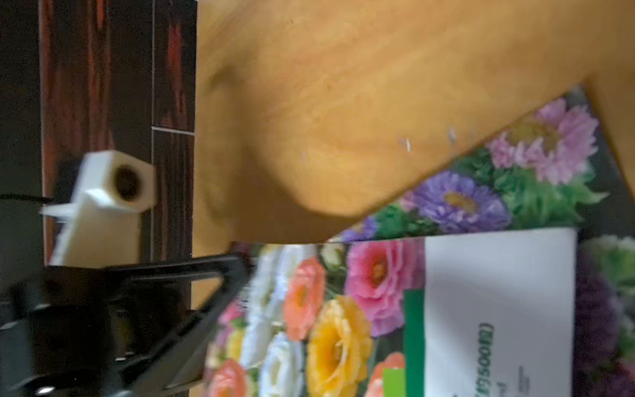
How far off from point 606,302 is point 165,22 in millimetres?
589

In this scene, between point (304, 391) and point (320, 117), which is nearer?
point (304, 391)

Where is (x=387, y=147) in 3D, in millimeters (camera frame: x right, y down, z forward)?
(29, -19, 145)

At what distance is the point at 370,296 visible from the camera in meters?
0.117

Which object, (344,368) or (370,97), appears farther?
(370,97)

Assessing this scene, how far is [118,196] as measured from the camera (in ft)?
0.708

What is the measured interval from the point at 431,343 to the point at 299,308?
0.067 m

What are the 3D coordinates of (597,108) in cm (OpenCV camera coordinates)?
(6.6, -2.0, 7.8)

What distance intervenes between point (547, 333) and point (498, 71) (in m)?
0.070

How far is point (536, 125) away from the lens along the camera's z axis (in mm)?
91

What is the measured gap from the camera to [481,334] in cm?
8.2

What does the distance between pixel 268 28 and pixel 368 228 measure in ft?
0.582

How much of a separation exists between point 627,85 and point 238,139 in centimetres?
28.2

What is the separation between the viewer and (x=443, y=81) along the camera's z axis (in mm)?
121

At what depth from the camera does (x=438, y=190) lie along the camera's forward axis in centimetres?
11.8

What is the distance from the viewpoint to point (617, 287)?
0.070 m

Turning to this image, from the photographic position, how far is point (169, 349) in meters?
0.175

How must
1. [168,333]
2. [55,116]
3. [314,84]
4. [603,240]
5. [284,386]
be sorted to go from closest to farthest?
[603,240] < [284,386] < [168,333] < [314,84] < [55,116]

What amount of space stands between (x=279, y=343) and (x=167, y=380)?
68 mm

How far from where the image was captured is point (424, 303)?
9.8cm

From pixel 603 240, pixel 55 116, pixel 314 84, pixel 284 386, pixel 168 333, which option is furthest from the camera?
pixel 55 116

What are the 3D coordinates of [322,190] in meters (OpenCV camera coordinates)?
(0.004, -0.003, 0.190)

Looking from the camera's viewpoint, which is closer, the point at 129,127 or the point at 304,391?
the point at 304,391
